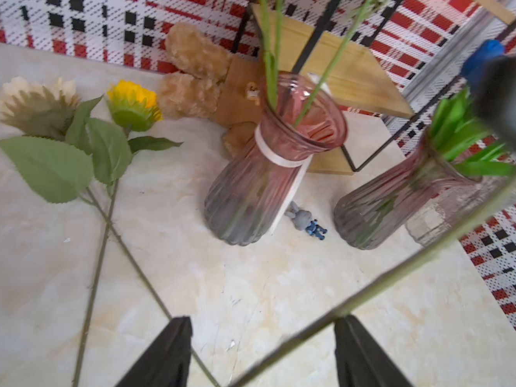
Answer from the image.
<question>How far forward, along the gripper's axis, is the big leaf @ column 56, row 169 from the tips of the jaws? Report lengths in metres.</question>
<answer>0.217 m.</answer>
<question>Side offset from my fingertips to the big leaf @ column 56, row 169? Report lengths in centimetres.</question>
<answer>Left: 24.0 cm.</answer>
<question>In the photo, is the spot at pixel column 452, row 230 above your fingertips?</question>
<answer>Yes.</answer>
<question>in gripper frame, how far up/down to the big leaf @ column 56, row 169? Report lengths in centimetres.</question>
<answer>Down: 3.9 cm.</answer>
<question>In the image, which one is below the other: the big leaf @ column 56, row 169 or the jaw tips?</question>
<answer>The jaw tips.</answer>
